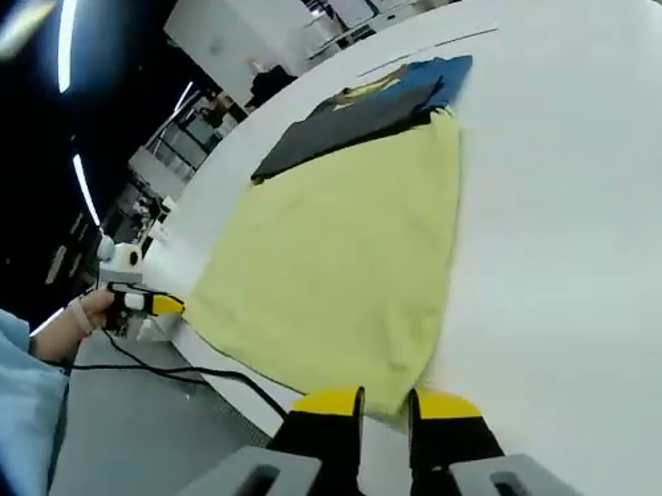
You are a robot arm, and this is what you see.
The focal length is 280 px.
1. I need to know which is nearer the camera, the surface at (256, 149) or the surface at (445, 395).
surface at (445, 395)
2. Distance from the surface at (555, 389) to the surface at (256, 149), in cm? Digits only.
70.8
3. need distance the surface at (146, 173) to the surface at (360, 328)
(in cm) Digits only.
629.5
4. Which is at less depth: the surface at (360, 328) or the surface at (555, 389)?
surface at (555, 389)
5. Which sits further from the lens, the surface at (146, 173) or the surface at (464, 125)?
surface at (146, 173)
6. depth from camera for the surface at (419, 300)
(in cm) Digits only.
13.5
